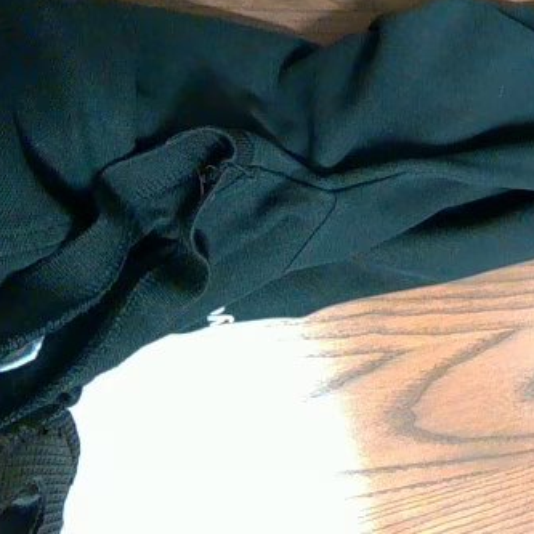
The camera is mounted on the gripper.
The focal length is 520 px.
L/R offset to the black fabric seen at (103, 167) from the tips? 8.0cm left
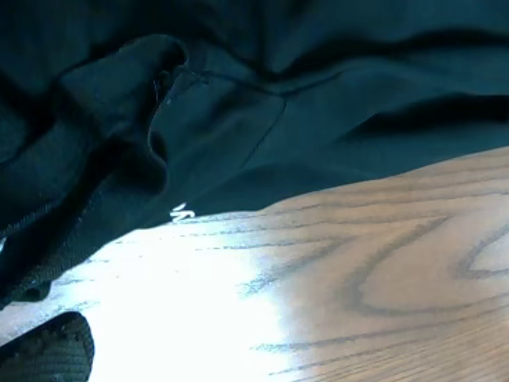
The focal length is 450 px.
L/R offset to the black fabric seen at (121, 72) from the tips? 8.0cm left
